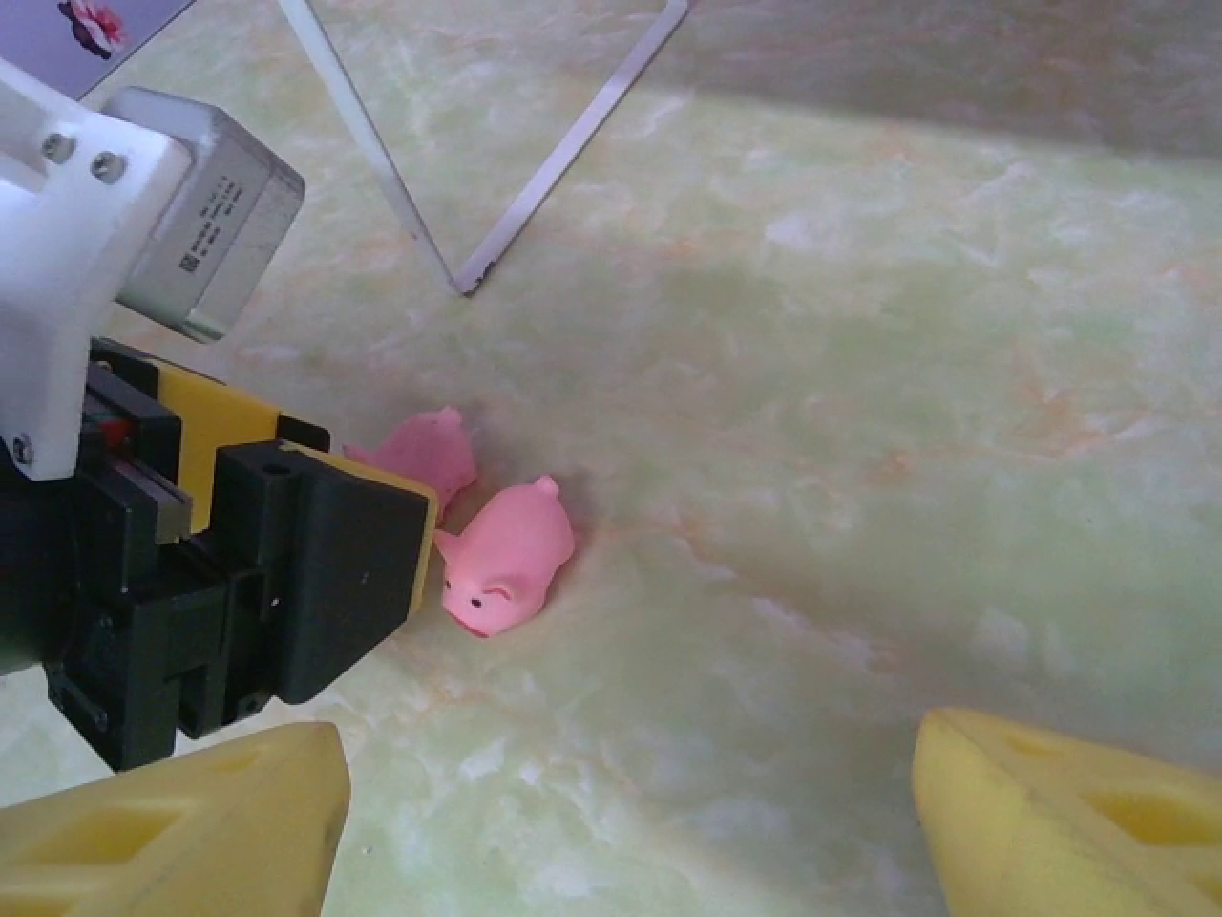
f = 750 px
How wide do my fingers need to spread to hold the pink pig toy at (506, 554), in millimeters?
Answer:
Looks like 42 mm.
i need the depth for the pink pig toy at (506, 554)
[millimeters]
Answer:
Its depth is about 212 mm.
